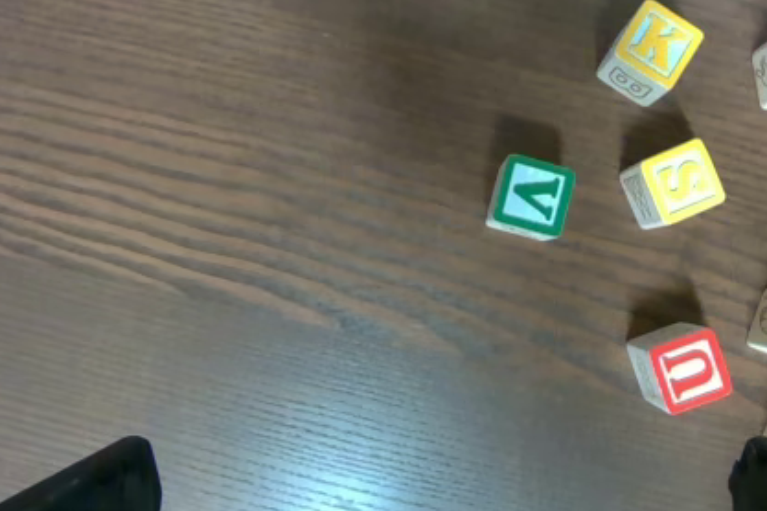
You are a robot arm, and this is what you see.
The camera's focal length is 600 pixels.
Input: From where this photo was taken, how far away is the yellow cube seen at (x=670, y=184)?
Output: about 258 mm
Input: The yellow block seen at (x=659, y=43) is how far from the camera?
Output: about 259 mm
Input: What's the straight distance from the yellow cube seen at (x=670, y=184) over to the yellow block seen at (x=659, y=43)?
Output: about 62 mm
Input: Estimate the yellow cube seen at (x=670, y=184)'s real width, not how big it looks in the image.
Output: about 38 mm
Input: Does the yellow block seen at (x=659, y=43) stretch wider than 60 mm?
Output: no
